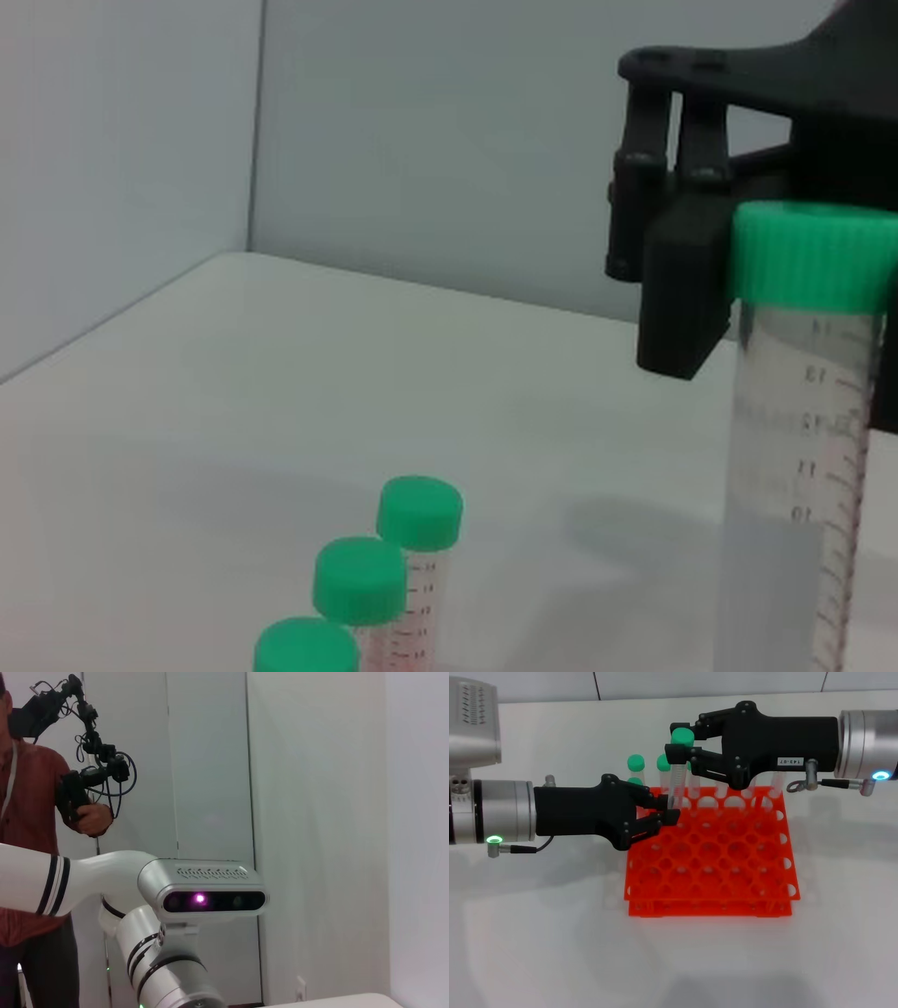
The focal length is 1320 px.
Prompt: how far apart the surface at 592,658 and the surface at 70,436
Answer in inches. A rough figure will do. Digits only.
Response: 10

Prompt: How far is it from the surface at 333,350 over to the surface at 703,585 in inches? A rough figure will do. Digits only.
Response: 11

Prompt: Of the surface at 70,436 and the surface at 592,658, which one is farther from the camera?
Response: surface at 70,436

